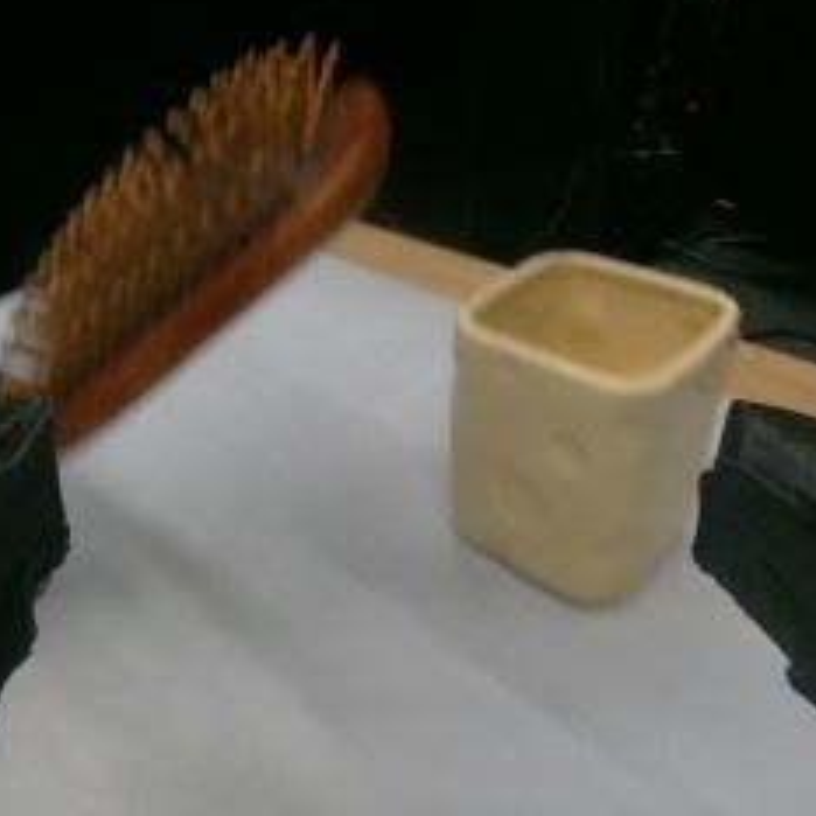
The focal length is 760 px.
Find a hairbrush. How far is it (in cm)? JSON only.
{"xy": [239, 229], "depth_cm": 17.8}
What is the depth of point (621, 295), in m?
0.306
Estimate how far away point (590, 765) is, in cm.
25.3
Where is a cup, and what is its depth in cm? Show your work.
Position in the image: (597, 337)
Endpoints: (537, 582), (614, 262)
Apparent size = √((614 - 537)² + (582 - 262)²) = 329 px
Actual size ≈ 13.2 cm
Distance from the camera = focal length × actual size / apparent size = 760 × 13.2 / 329 = 30.5 cm
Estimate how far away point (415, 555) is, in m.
0.337
